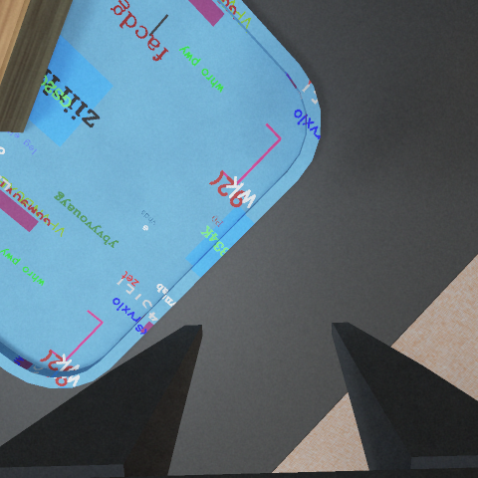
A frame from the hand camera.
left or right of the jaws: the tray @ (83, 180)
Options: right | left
left
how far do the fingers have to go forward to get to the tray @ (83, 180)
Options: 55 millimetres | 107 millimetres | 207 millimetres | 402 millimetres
107 millimetres
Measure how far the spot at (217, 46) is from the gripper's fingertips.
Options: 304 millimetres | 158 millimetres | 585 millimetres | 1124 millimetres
158 millimetres
